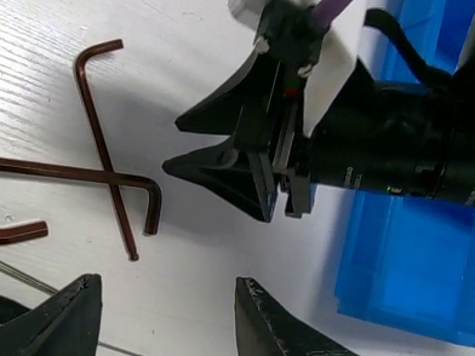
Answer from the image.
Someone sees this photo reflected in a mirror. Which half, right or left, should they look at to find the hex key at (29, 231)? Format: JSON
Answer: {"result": "right"}
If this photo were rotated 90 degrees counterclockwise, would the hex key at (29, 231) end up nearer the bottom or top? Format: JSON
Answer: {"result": "bottom"}
